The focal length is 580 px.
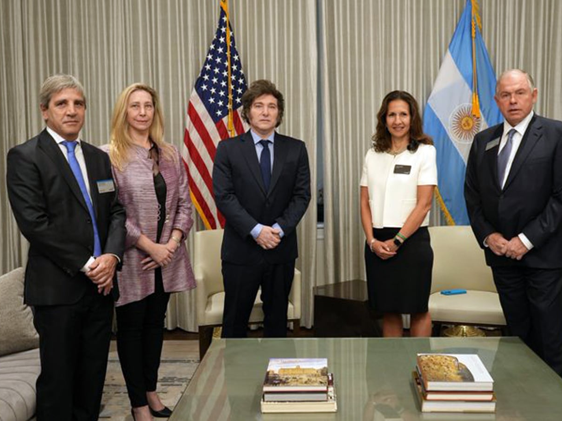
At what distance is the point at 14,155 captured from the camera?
2.34m

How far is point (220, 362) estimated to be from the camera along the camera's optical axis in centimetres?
232

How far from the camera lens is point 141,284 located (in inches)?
112

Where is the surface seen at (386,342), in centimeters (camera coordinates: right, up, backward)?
(46, -58, -253)

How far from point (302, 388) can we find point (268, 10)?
11.4 ft

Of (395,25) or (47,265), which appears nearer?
(47,265)

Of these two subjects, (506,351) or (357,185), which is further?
(357,185)

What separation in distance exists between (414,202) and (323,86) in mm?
1677

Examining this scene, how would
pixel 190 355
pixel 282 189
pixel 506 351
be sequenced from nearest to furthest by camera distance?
pixel 506 351, pixel 282 189, pixel 190 355

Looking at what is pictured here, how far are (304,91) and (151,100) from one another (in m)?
1.92

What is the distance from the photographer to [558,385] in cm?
199

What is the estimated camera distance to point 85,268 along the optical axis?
2.41 meters

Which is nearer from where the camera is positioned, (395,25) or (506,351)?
(506,351)

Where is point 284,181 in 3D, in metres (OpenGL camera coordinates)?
(0.02, 0.16, -3.15)

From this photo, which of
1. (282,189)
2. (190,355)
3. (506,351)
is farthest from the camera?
(190,355)

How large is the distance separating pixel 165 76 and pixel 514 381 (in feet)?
11.8

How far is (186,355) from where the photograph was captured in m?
4.17

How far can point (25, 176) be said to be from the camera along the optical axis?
232 centimetres

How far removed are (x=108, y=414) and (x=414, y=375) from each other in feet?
6.00

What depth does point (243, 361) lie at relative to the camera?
2312mm

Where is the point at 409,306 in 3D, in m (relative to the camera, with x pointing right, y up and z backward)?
(0.73, -0.55, -3.30)

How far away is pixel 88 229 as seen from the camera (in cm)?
246

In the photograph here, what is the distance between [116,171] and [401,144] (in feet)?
5.22
